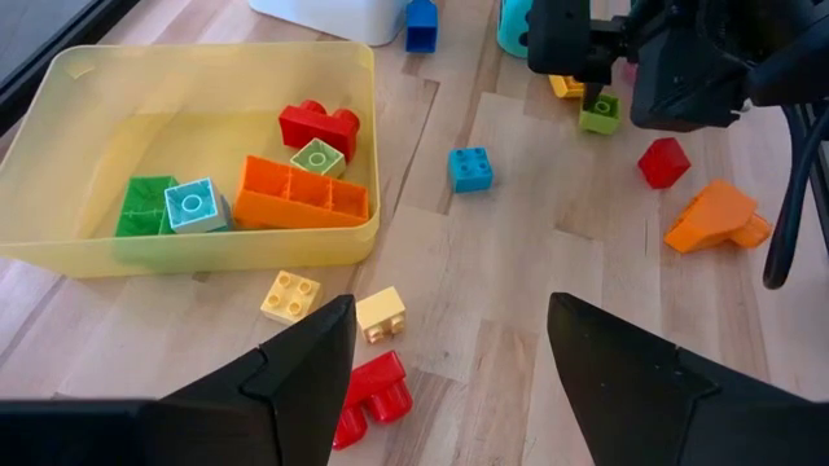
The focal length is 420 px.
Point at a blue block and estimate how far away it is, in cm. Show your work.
Pixel: (470, 170)
Edges: (467, 149), (472, 190)
Size in pixels = √((472 − 467)² + (190 − 149)²) = 41 px
True size ≈ 3.6 cm
Distance from the camera = focal length × true size / size in pixels = 420 × 3.6 / 41 = 36.9 cm
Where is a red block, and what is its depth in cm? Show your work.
Pixel: (306, 123)
Edges: (280, 118), (355, 137)
Size in pixels = √((355 − 280)² + (137 − 118)²) = 77 px
True size ≈ 6.5 cm
Distance from the camera = focal length × true size / size in pixels = 420 × 6.5 / 77 = 35.5 cm
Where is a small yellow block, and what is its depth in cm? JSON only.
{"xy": [381, 310], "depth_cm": 28.0}
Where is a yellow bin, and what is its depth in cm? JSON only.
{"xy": [159, 109], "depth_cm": 39.2}
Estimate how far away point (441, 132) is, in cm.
40.0
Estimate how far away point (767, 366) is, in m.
0.30
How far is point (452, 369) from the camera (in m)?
0.29
